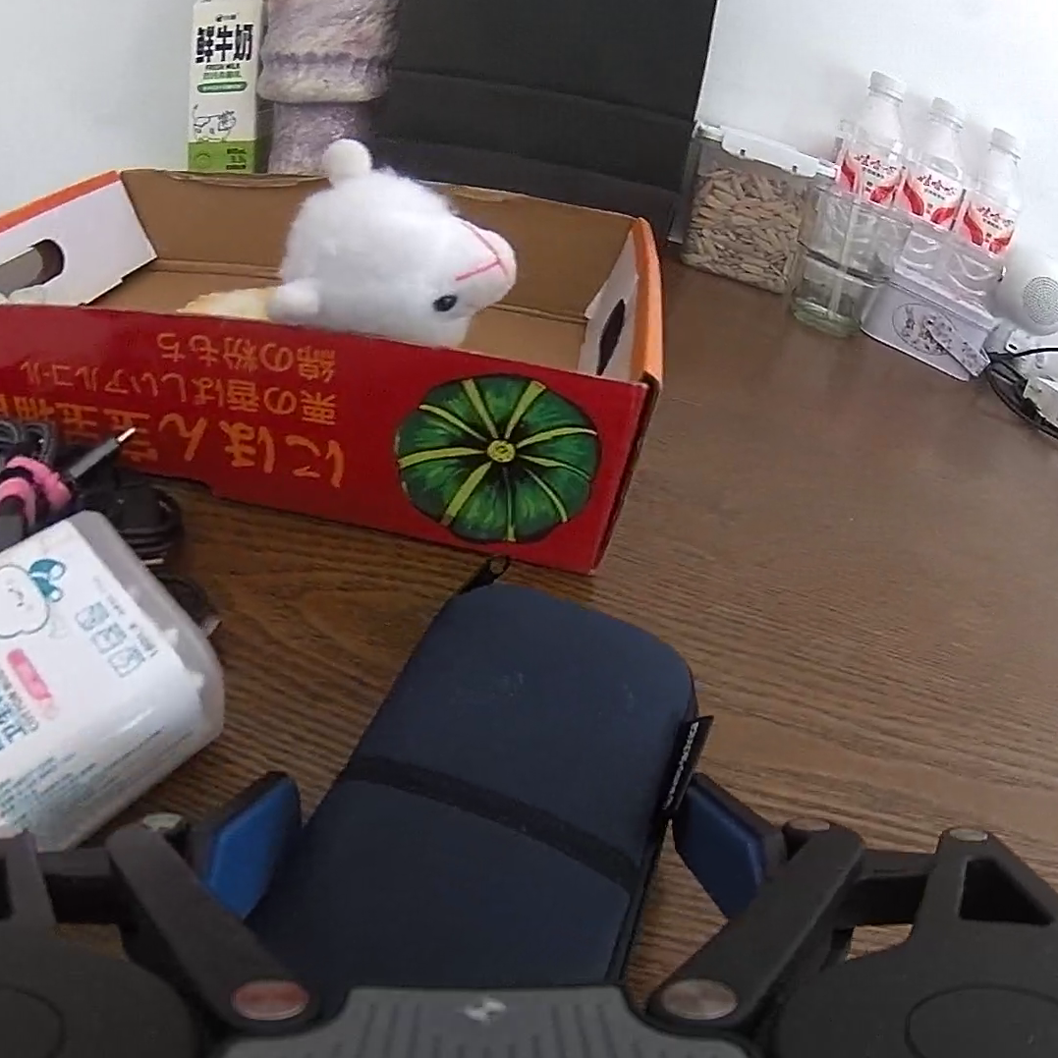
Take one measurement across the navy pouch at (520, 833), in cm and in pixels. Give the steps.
True size ≈ 6.2 cm
Opposite edges: (360, 742), (641, 903)
Size in pixels = sqrt((641 - 360)^2 + (903 - 742)^2) = 324 px
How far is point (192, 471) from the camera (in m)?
0.23
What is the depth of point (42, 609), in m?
0.14
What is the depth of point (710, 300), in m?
0.48
